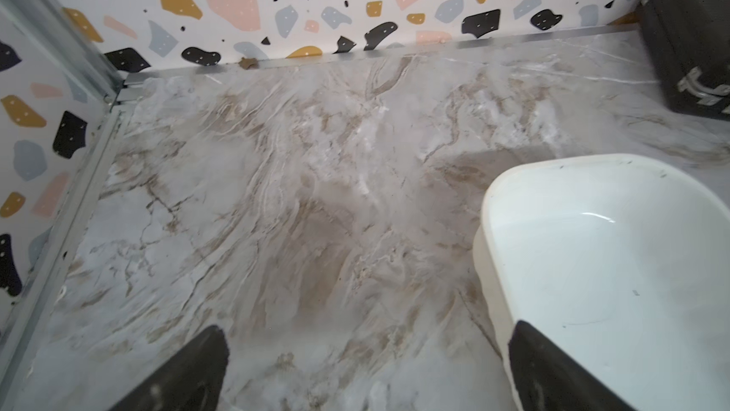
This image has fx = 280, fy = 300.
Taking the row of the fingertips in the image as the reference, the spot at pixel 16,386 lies below it.
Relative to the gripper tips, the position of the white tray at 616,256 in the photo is higher.
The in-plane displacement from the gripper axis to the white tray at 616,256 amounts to 20.8 cm to the right and 7.8 cm down.
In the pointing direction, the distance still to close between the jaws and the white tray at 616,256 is 12.1 cm.
